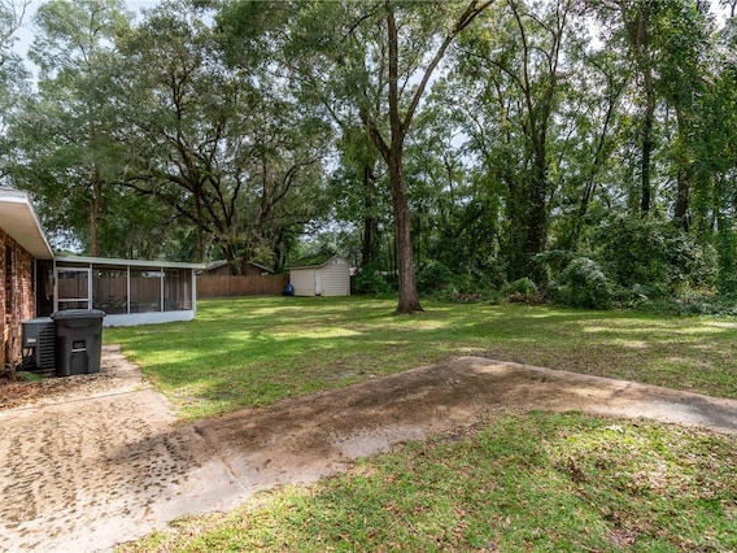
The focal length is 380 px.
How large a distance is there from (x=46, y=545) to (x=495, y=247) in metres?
20.1

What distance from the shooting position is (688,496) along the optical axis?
7.33 feet

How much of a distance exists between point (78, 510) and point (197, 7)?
61.4 feet

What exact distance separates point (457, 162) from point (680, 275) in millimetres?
12100

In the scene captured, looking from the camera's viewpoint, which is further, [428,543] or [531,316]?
[531,316]

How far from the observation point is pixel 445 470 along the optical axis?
2.54 meters

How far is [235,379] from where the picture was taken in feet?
16.3

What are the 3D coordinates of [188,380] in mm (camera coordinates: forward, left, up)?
(4927, 2351, -1363)

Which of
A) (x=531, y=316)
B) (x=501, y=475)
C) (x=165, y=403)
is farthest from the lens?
(x=531, y=316)

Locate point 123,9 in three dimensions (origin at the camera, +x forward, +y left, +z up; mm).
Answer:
(18407, 12009, 13068)

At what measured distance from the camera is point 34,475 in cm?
252

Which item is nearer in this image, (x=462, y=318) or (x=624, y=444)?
(x=624, y=444)

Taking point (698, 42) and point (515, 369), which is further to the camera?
point (698, 42)

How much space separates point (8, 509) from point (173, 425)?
1.32m

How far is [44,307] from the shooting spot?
9.70m

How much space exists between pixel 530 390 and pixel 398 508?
2647mm

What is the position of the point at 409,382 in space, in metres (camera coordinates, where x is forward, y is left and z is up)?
(4.62, -0.48, -1.27)

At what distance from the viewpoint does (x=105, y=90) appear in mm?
15993

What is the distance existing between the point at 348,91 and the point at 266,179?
14356 millimetres

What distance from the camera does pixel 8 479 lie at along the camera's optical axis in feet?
8.08

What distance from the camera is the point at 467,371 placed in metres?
5.08

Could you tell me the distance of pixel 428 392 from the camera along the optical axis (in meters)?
4.20

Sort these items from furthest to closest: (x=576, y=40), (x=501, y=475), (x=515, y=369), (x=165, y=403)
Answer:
(x=576, y=40) > (x=515, y=369) > (x=165, y=403) > (x=501, y=475)
